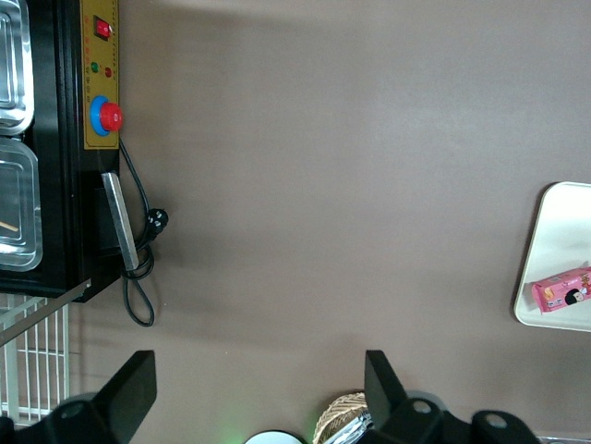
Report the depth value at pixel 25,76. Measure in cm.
The camera is 43.3 centimetres from pixel 25,76.

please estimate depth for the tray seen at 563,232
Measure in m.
Approximately 0.600 metres.

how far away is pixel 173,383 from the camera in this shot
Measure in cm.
About 69.1 centimetres.

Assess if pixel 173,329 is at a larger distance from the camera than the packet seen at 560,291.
yes

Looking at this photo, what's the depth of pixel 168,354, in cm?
67.9 centimetres or so.

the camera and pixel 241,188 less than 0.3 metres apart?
no

